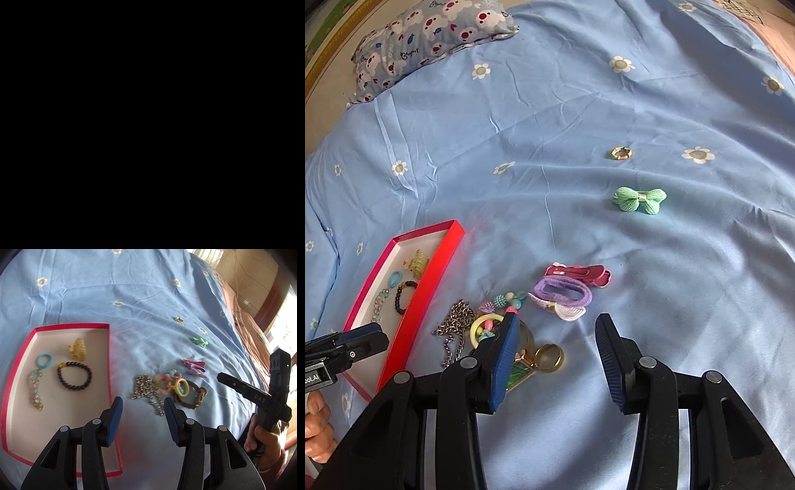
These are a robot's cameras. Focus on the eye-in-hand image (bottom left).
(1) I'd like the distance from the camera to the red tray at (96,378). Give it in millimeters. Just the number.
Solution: 185
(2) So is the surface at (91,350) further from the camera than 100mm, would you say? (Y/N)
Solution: Y
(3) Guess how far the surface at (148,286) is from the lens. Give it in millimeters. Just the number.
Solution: 390
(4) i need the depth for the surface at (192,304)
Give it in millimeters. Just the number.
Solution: 475
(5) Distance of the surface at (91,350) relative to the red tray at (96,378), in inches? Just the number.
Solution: 2.7
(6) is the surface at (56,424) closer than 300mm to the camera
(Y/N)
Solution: Y
